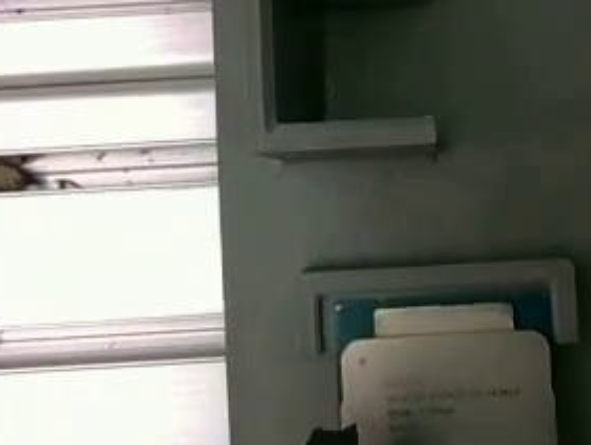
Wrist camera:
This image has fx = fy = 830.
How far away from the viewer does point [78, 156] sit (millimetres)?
202
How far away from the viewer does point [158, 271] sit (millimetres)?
197
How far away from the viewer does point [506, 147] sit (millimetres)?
178
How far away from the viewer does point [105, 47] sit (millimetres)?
197
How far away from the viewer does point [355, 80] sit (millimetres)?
183
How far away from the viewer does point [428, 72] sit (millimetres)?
180
